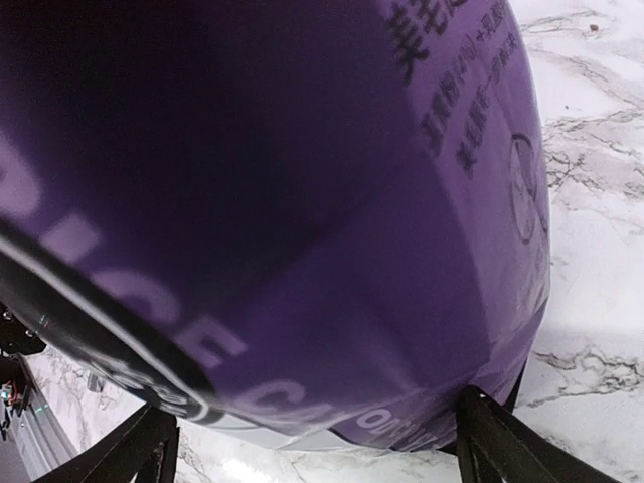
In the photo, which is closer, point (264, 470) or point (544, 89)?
point (264, 470)

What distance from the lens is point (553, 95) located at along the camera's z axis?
0.631 ft

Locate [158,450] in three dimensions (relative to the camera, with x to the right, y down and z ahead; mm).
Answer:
(-42, 56, 75)

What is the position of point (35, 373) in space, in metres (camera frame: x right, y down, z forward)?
(-0.424, 0.205, 0.382)

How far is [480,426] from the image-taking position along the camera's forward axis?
0.081m

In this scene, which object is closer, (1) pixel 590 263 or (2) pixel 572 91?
(1) pixel 590 263

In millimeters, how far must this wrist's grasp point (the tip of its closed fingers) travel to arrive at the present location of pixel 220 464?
143

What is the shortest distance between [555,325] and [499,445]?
96mm

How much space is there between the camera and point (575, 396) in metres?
0.116

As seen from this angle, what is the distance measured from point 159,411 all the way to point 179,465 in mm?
177

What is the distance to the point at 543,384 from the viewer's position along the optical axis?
0.127m

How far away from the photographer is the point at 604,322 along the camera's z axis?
4.85 inches

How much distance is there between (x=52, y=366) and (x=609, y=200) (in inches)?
23.47

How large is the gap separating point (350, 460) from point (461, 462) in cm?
8.4

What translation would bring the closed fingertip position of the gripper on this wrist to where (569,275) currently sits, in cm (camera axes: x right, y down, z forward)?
(12.9, -3.4, 5.0)

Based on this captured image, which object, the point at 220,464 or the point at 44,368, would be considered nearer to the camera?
the point at 220,464

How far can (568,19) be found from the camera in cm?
21.5

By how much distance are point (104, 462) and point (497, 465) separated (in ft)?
0.310

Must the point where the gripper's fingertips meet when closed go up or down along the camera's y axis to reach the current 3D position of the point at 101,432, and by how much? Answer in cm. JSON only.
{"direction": "down", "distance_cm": 13.1}

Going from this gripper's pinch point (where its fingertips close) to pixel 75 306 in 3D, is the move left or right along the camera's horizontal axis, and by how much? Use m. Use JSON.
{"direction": "left", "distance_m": 0.038}

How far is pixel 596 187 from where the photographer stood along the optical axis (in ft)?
0.499

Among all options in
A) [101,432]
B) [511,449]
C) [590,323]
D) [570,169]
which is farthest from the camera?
[101,432]

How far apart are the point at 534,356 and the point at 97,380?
37.3 cm

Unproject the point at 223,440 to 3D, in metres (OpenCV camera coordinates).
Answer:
(-0.058, 0.129, 0.193)

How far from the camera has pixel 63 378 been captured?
12.90 inches

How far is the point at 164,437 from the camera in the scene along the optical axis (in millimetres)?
77

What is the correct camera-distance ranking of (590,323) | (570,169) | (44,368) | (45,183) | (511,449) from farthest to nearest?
(44,368) > (570,169) > (590,323) > (511,449) > (45,183)
